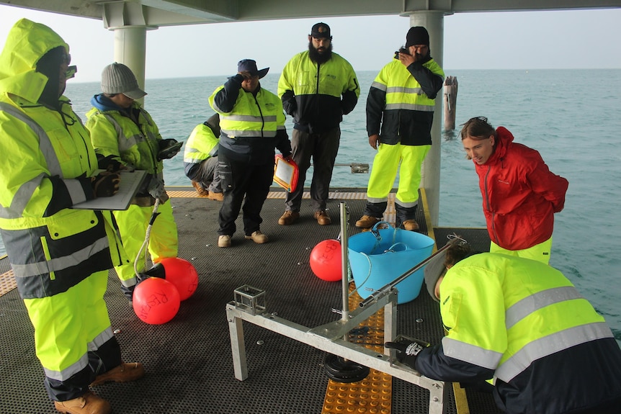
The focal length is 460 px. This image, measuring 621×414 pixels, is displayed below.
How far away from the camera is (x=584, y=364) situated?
1.57m

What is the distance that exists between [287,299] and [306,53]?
2.67 metres

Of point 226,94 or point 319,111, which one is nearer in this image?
point 226,94

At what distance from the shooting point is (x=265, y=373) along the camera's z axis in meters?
2.75

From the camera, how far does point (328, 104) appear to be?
16.1ft

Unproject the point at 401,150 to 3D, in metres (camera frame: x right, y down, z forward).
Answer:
(0.92, -0.57, 4.70)

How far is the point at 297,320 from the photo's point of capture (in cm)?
334

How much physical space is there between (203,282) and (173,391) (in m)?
1.36

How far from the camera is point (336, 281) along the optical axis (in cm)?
390

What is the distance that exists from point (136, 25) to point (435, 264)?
6.20 m

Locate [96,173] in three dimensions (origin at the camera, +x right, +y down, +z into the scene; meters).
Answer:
(-1.15, -0.18, 2.50)

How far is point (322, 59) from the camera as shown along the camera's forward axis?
4.81 metres

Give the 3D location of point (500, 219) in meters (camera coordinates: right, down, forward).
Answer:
(1.22, 0.08, 2.99)

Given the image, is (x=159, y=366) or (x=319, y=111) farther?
(x=319, y=111)

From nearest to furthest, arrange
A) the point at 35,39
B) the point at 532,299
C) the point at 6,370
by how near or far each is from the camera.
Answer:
the point at 532,299
the point at 35,39
the point at 6,370

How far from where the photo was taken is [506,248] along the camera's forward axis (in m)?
3.03

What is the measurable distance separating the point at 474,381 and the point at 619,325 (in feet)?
22.4

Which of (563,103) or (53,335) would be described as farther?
(563,103)

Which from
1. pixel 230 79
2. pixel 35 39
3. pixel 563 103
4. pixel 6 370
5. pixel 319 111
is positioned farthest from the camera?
pixel 563 103

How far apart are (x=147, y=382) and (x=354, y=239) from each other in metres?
1.75

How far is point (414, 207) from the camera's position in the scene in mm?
4805

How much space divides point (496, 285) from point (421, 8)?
5.77 meters

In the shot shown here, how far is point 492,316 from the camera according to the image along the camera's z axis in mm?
1590
